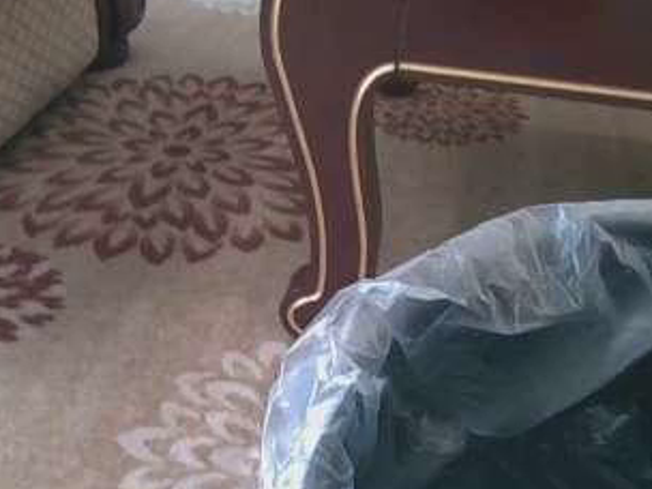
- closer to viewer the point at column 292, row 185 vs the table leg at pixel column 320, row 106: the table leg at pixel column 320, row 106
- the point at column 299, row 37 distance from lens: 74.8 cm
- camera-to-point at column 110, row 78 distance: 147.0 cm
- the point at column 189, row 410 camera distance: 81.3 cm
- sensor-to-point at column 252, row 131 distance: 133.4 cm
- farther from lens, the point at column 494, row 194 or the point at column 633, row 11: the point at column 494, row 194
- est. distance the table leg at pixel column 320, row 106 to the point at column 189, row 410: 31.4 cm
